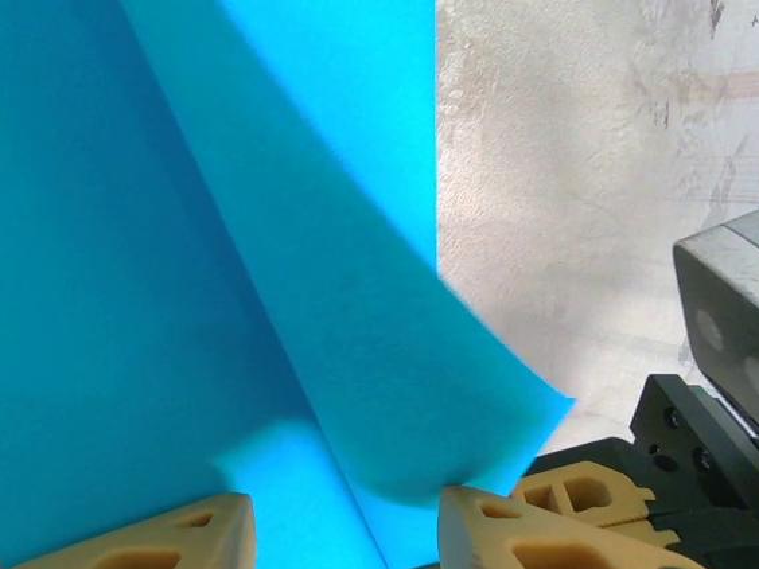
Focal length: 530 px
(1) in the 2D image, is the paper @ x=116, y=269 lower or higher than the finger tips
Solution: higher
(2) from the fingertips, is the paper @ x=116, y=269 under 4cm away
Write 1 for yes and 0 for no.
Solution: 0
